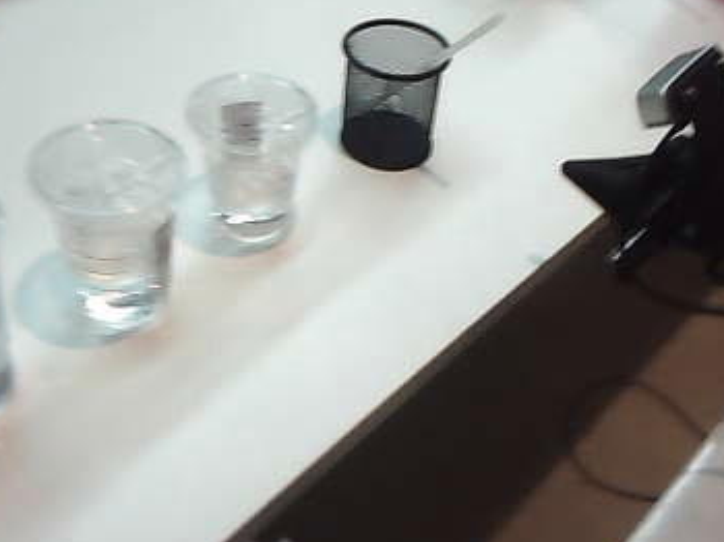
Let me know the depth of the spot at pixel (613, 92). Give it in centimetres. 93.1 centimetres
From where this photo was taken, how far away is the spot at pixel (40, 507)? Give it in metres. 0.561 metres
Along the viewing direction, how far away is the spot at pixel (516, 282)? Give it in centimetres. 72.9 centimetres
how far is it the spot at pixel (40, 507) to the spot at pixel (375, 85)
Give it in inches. 15.7 inches
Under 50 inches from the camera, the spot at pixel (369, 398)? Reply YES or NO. YES
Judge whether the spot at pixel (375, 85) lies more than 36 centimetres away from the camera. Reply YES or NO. YES
